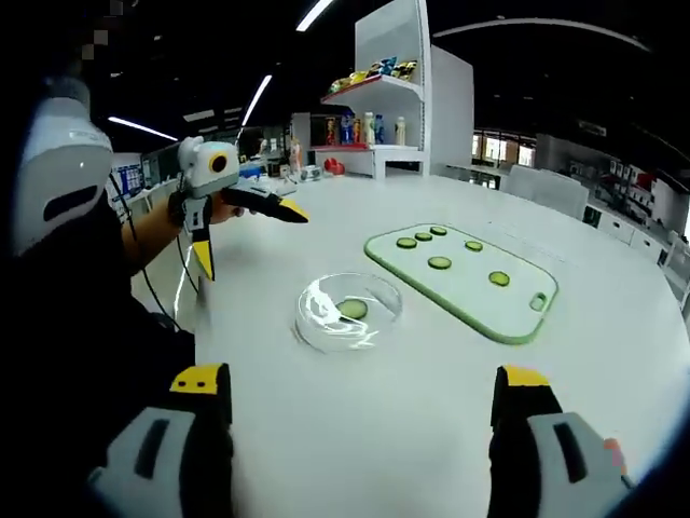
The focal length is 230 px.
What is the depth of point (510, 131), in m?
3.953
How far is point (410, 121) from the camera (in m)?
1.097
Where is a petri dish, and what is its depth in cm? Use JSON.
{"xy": [331, 331], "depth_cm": 21.0}
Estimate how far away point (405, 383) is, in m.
0.157
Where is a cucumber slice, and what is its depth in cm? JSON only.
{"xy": [353, 308], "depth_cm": 23.1}
